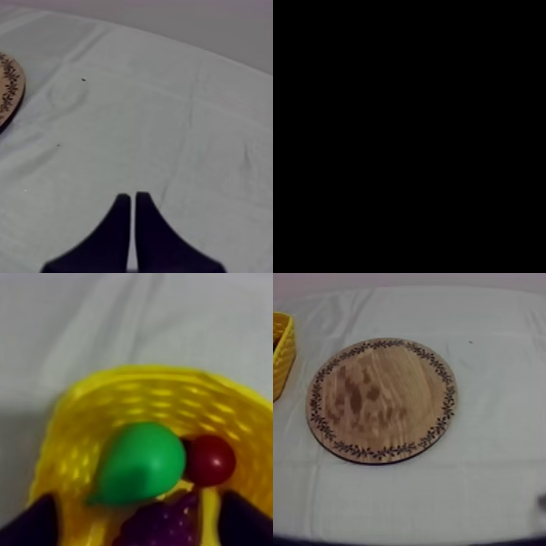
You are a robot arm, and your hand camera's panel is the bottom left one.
Verify: width of the small red fruit located at (x=210, y=461) > 1 inch? (yes/no)
yes
The small red fruit located at (x=210, y=461) to the green pear located at (x=139, y=464), how far? Report lengths in inches. Reply in plain English.
About 2.6 inches apart.
How far into the scene is the small red fruit located at (x=210, y=461), counting from the camera? Report lengths in inches. Reply in plain English.
Maybe 10.9 inches.
